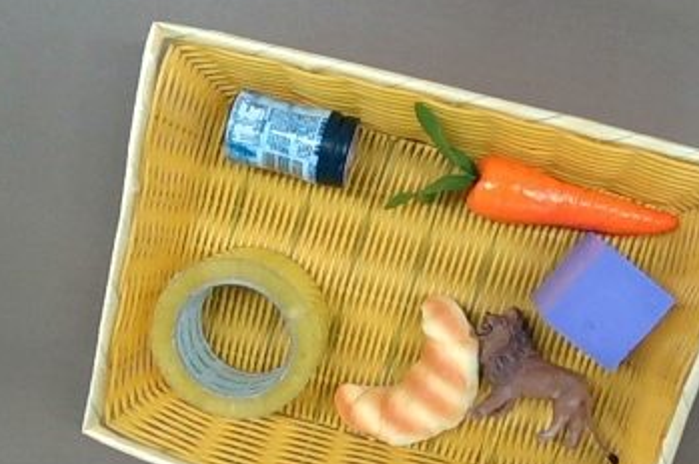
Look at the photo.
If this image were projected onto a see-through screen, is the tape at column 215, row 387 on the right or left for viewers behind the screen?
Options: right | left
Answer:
right
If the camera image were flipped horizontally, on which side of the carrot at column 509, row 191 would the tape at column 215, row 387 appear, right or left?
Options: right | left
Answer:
right
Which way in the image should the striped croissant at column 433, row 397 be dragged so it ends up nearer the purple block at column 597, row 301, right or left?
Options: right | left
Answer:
right
